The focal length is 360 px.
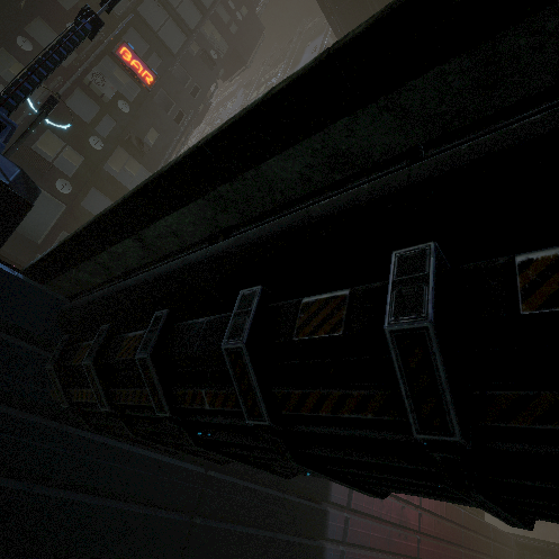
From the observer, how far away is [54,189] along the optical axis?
15.9 metres

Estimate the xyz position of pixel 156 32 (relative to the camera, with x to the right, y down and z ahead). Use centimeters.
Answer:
(-723, -1445, 2230)

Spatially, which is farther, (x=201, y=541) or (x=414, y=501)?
(x=414, y=501)

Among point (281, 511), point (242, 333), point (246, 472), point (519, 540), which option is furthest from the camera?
point (519, 540)

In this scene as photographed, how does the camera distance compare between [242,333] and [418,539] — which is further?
[418,539]

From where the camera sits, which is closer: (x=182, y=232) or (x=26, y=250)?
(x=182, y=232)

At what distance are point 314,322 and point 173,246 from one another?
2.60 m

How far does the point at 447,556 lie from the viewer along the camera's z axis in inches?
636

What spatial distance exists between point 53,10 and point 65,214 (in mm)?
10722

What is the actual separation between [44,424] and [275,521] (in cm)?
612

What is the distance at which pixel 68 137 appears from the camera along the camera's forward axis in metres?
16.9

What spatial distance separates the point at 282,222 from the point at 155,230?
1.90 metres

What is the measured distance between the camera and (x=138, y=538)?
6.20 metres

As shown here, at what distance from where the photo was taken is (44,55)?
8.34m

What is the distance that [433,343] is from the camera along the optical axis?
1762mm

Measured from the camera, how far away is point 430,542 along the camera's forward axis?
15.1m

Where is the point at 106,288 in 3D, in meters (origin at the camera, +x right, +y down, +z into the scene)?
(-2.44, 0.15, 5.05)

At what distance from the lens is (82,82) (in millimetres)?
18036

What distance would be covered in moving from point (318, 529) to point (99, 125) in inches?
775

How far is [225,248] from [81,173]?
16.8 metres

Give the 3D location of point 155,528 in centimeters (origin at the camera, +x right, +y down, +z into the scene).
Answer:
(-234, 471, 646)

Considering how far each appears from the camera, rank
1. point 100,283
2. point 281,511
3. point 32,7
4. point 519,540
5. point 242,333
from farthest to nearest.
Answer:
point 519,540
point 32,7
point 281,511
point 100,283
point 242,333

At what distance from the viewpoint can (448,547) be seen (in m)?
16.5
